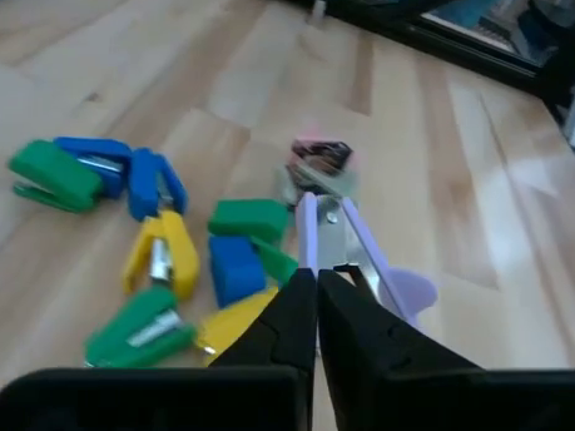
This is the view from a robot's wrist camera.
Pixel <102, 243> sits 19 centimeters from the camera.
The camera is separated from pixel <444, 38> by 51 centimeters.
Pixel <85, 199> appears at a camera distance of 19 centimeters.
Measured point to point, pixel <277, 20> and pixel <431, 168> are 24 centimeters apart.
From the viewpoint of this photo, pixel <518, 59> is 53 centimeters away.
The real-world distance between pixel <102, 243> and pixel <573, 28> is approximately 55 centimeters.
